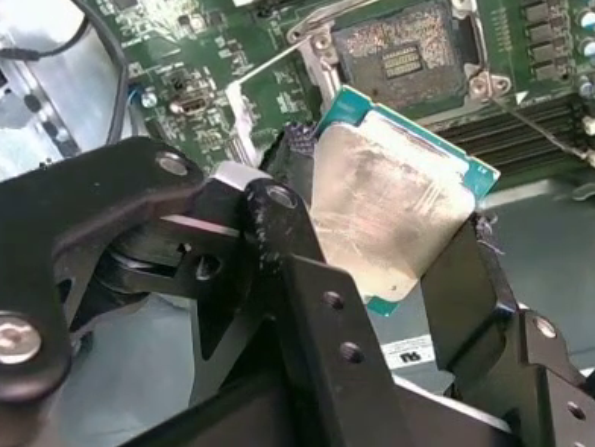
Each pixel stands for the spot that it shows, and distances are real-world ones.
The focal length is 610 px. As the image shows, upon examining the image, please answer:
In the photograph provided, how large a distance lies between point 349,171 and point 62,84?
25.9 centimetres

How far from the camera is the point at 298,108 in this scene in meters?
0.327

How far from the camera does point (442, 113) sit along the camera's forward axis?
319 millimetres

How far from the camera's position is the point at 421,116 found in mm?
320

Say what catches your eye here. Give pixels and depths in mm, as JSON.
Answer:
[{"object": "cpu", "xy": [396, 245], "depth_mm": 147}]

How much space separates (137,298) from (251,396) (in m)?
0.036

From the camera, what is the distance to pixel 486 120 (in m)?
0.319

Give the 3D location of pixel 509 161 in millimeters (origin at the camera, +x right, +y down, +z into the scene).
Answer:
(119, -35, 331)

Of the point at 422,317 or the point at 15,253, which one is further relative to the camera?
the point at 422,317

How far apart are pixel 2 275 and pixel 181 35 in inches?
10.36

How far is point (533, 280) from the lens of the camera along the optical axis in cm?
28.1

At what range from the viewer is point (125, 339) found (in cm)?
35.9

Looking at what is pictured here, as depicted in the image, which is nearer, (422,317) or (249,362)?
(249,362)

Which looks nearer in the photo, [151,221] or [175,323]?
[151,221]

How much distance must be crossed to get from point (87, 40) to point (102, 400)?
0.622ft

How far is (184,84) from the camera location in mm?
324

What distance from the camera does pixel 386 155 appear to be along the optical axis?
139mm

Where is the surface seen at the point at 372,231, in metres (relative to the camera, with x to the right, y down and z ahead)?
(0.018, 0.002, 0.145)
